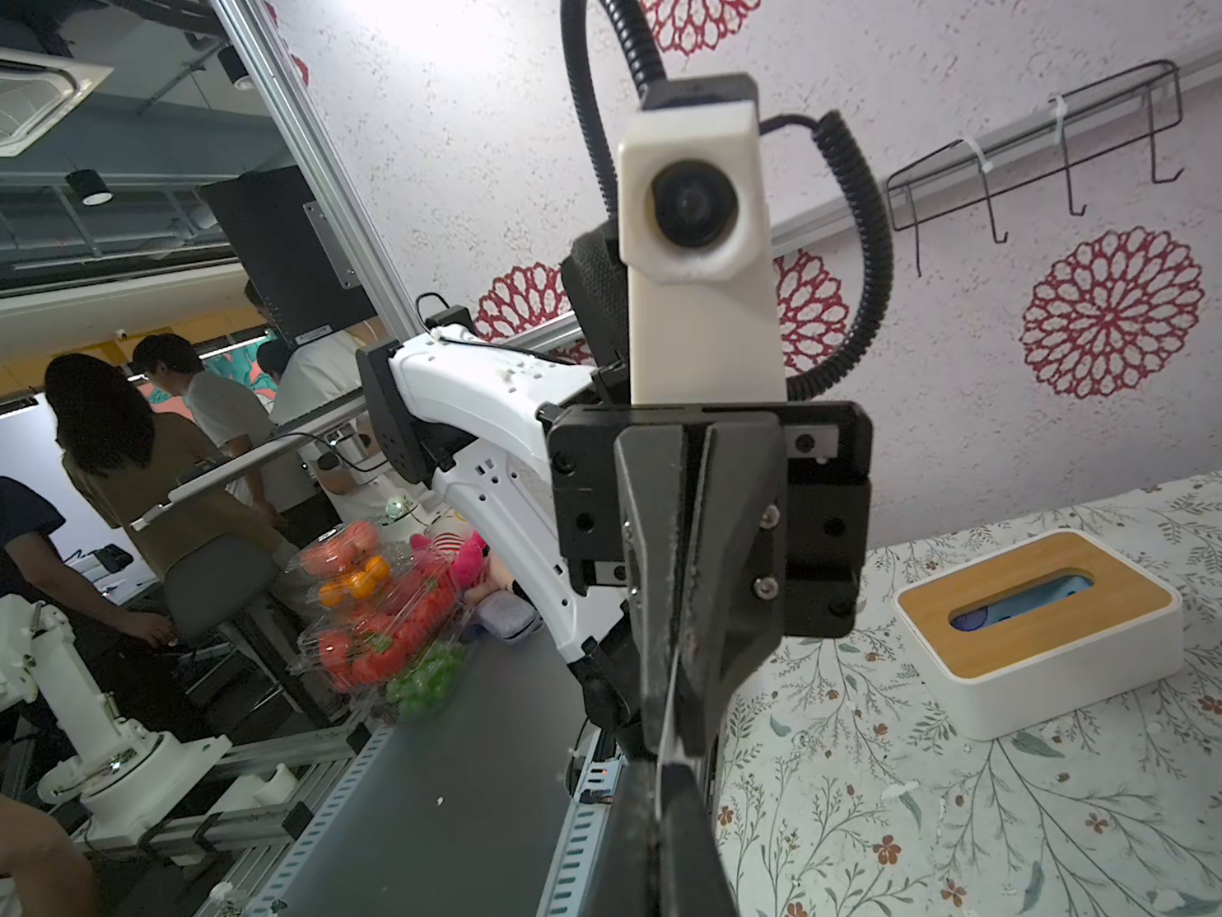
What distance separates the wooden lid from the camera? approximately 43.0 cm
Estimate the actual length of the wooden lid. approximately 17.0 cm
